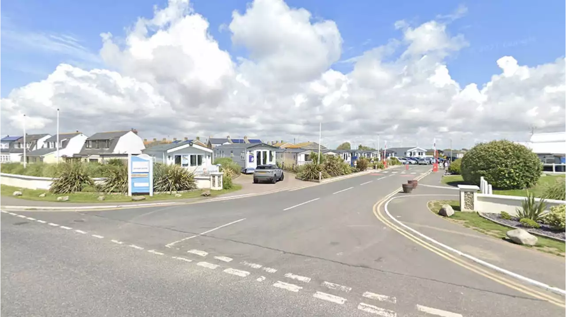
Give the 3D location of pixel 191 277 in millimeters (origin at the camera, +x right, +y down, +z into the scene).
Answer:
(-1766, 2314, 6098)

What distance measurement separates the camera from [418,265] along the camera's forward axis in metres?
6.96

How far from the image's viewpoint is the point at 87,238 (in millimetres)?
9258

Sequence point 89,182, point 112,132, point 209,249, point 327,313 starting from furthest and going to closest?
point 112,132 → point 89,182 → point 209,249 → point 327,313

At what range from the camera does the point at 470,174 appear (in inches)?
921

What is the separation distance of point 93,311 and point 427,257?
6.92 meters

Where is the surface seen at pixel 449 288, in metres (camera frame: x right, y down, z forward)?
(3.00, 2.36, 5.70)

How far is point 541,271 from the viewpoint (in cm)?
656

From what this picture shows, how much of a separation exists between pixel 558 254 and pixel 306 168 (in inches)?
1022

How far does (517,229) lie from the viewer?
8977 mm

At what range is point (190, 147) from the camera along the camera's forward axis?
36.1 m

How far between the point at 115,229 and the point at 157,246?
10.0 feet

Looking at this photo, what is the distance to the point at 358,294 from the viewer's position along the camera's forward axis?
5.41 metres

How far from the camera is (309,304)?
500cm

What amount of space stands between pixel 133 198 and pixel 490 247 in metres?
16.6

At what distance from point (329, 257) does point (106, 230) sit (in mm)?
7467

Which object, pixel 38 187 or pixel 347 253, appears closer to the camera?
pixel 347 253

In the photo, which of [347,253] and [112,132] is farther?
[112,132]

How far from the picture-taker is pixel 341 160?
135 feet

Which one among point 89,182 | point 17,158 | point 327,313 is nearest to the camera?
point 327,313

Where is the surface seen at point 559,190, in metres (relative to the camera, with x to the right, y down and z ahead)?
(11.61, 1.35, 13.25)

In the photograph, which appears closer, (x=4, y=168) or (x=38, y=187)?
(x=38, y=187)

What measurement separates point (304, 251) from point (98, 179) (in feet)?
60.7
